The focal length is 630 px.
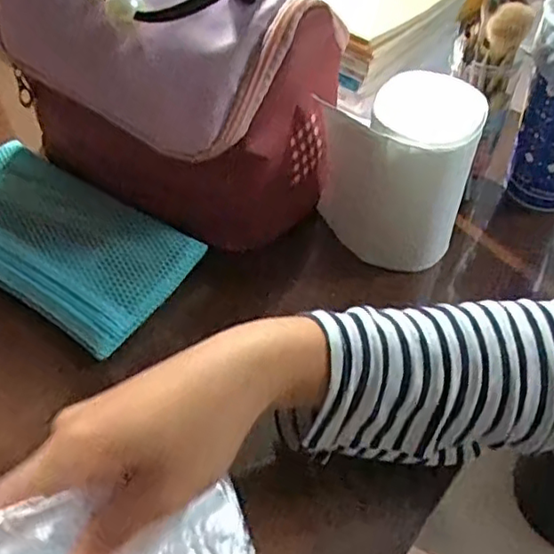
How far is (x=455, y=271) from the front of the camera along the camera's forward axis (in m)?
0.640

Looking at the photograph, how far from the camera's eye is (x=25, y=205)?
0.497 m

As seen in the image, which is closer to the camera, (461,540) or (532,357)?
(532,357)

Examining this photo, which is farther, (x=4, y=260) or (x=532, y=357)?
(x=4, y=260)

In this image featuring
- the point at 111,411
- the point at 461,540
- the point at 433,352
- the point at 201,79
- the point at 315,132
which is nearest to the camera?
the point at 111,411

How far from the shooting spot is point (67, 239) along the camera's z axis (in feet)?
1.545

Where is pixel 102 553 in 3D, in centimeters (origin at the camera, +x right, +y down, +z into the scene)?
(-7.4, 11.8, 28.4)

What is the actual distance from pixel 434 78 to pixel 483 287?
0.903ft

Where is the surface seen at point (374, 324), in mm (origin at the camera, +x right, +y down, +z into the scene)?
(49, 23, 318)

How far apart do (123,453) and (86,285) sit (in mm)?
193

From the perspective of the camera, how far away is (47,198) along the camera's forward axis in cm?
50.4

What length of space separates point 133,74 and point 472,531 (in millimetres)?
991

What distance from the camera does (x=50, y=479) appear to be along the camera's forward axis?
0.265 meters

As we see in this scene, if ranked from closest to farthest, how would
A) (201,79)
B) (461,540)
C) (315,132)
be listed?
(201,79), (315,132), (461,540)

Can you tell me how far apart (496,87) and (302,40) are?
15.7 cm

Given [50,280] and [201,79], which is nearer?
[201,79]

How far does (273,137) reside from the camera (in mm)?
419

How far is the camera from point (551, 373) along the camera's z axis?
33.2 cm

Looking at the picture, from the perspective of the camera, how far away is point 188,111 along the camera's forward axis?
0.394 metres

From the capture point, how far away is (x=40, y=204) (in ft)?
1.637

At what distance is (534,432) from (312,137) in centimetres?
25.4

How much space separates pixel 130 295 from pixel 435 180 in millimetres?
222

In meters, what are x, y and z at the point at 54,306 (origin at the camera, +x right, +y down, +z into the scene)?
(-0.149, 0.019, 0.438)
